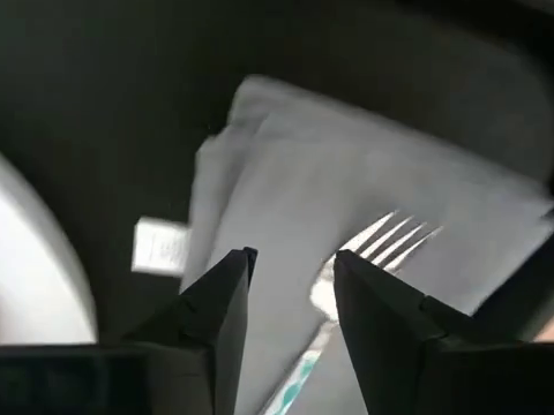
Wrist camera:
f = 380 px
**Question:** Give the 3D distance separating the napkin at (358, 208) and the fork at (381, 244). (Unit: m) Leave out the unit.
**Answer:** 0.021

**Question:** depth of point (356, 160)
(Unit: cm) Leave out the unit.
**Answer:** 14.2

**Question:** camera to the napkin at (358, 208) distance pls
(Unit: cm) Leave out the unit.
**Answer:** 15.0

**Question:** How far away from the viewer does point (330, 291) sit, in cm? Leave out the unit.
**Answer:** 17.1

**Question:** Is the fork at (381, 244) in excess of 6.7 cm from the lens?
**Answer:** Yes.

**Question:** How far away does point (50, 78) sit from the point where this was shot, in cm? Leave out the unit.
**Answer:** 13.8

